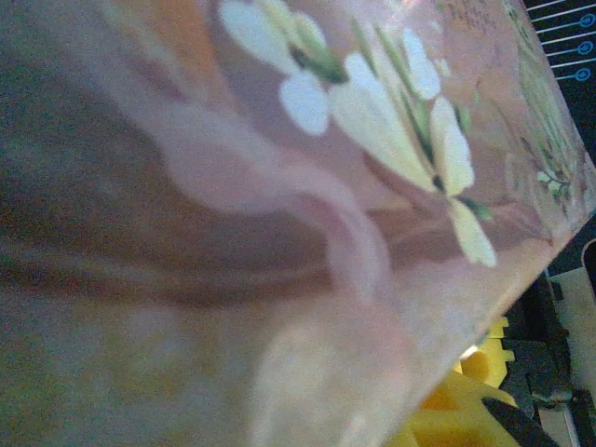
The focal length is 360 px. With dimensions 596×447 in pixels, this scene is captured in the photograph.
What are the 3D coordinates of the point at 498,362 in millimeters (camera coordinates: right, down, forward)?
(65, 46, 117)

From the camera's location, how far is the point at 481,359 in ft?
0.384

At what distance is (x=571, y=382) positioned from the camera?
12.5cm

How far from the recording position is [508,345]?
0.121 metres

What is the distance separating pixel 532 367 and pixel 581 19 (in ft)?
2.028

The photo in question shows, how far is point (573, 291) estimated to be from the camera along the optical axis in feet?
0.434

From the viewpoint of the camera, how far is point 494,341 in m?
0.120

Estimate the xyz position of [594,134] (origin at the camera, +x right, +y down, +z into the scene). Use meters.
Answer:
(0.433, -0.129, 0.523)

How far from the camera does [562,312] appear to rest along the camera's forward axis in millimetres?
132

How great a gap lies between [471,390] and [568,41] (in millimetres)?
663

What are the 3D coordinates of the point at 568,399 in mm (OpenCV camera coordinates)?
(92, 60, 123)

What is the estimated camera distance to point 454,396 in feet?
0.203

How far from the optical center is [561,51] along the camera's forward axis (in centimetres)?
53.6

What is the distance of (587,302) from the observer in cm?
12.7
